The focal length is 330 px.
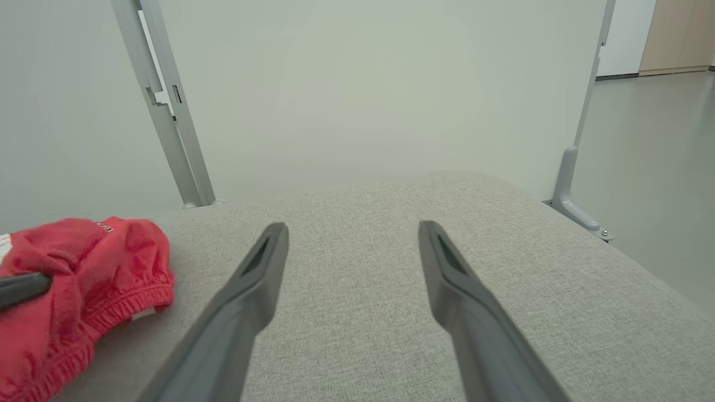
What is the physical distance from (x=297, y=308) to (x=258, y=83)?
541 mm

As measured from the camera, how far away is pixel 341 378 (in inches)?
8.46

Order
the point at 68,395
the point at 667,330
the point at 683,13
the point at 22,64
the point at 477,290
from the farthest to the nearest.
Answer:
the point at 683,13, the point at 22,64, the point at 667,330, the point at 68,395, the point at 477,290

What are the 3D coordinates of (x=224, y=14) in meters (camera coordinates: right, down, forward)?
(-0.247, -0.350, 0.602)

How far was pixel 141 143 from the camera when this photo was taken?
2.212 feet

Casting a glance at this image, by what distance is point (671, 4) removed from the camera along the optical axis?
252.1 centimetres

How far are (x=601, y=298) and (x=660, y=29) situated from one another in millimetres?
3537

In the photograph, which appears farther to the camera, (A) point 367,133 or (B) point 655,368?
(A) point 367,133

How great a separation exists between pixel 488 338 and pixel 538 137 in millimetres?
957

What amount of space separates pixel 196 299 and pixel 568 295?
0.31m

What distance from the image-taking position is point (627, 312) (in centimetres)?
25.4

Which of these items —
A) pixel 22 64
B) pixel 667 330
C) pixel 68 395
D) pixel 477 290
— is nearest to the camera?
pixel 477 290

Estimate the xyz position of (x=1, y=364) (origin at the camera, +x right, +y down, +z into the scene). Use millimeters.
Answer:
(-168, 77, 137)

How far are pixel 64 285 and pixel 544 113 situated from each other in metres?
0.98

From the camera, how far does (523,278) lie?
11.51 inches

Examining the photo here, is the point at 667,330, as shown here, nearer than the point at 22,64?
Yes

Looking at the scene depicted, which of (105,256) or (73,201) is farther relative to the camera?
(73,201)

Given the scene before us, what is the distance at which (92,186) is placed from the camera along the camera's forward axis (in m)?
0.69

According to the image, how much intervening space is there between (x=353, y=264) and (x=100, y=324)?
0.20 metres

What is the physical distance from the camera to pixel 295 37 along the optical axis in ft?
2.12

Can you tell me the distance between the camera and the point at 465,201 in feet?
1.40

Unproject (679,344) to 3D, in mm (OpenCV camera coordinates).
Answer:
(223, 99, 226)

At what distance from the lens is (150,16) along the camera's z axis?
1.898 ft
